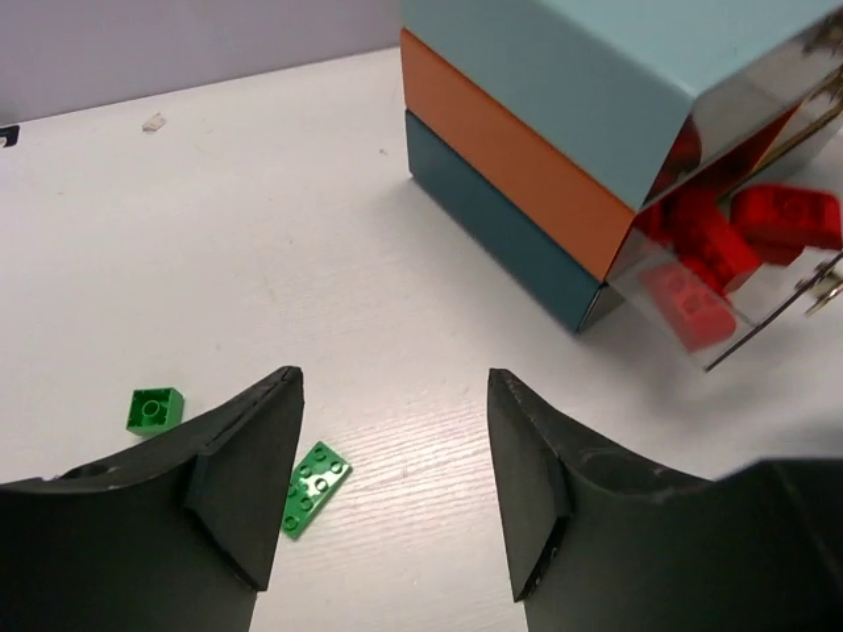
Q: If this photo were mirrored horizontally, would the green brick located at [156, 410] appear to the left or right of the chest?
A: right
Q: Would a hand coming straight in from the left edge of the frame pass the chest's horizontal position before reaching the green brick located at [156, 410]'s?
A: no
